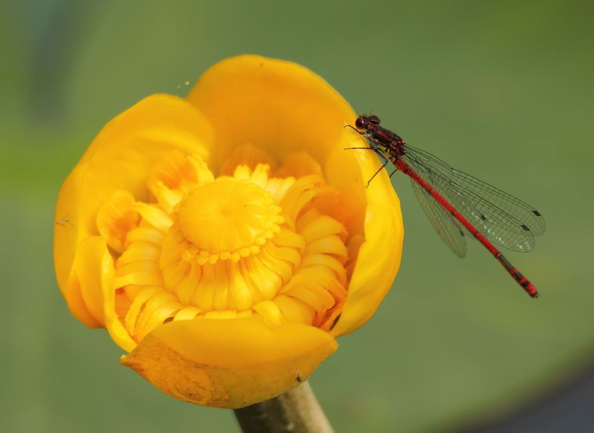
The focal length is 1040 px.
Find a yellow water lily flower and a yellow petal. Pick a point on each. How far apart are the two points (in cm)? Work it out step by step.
Yellow water lily flower: pixel (230, 233), depth ≈ 13.1 cm
Yellow petal: pixel (228, 359), depth ≈ 11.6 cm
Offset in the image plane ≈ 1.4 cm
Depth offset = 13.1 - 11.6 = 1.5 cm
Total distance = sqrt(offset in the image plane^2 + depth offset^2) = sqrt(1.4^2 + 1.5^2) = 2.1 cm
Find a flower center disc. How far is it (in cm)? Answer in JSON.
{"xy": [226, 216], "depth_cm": 13.0}
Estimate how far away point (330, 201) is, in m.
0.142
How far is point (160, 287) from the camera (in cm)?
13.8
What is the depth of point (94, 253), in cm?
12.7
